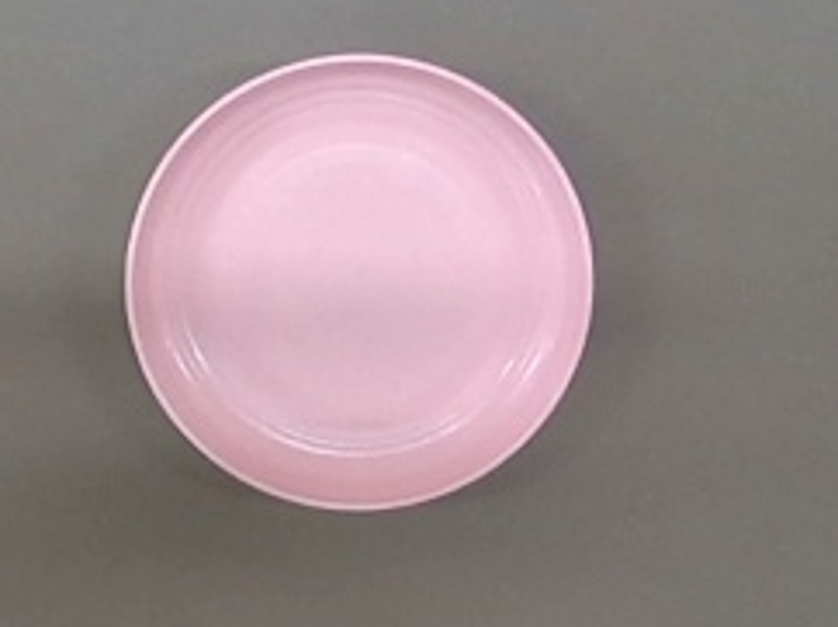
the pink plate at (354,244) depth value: 58.4 centimeters
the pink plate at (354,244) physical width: 19.6 centimeters
